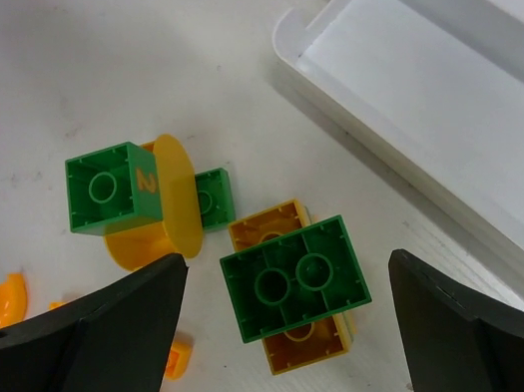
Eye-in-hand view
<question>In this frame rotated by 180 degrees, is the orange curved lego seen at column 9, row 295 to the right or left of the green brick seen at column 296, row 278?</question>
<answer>right</answer>
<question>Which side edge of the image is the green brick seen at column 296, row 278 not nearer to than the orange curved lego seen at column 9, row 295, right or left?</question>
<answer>left</answer>
